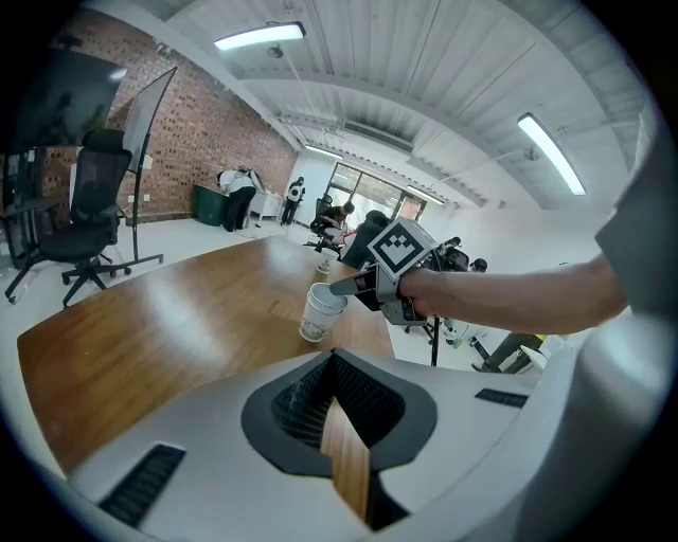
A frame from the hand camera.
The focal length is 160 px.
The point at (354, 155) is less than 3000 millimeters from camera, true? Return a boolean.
false
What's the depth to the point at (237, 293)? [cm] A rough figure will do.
33 centimeters
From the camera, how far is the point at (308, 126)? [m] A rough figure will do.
3.07 meters
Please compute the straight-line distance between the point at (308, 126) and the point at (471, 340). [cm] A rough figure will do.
562 centimeters
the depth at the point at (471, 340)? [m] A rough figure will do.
2.16 meters
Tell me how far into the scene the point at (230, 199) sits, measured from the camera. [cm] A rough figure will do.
241 centimeters
